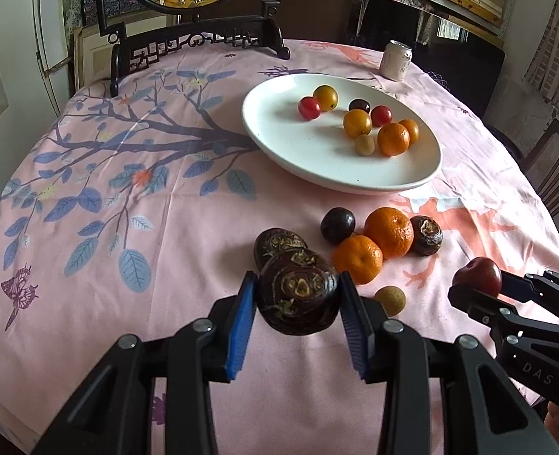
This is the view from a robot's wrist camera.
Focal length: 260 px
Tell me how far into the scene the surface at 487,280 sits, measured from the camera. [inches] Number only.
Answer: 5
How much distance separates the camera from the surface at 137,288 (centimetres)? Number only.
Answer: 18
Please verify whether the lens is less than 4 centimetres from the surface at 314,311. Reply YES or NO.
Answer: NO.
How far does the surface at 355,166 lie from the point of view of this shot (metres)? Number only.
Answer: 0.27
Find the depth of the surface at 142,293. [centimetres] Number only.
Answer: 18
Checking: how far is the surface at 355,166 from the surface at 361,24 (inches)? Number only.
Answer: 43
